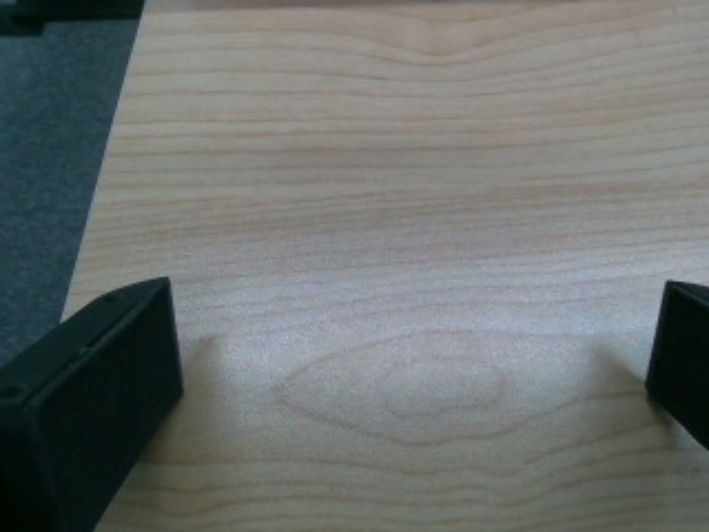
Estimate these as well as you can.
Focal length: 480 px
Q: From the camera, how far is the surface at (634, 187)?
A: About 11.6 cm.
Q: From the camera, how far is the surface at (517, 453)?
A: About 8.9 cm.
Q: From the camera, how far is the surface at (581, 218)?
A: About 11.2 cm.
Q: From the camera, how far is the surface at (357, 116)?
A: About 12.8 cm.
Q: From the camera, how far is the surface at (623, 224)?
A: About 11.1 cm.
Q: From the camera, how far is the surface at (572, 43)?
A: About 13.9 cm.
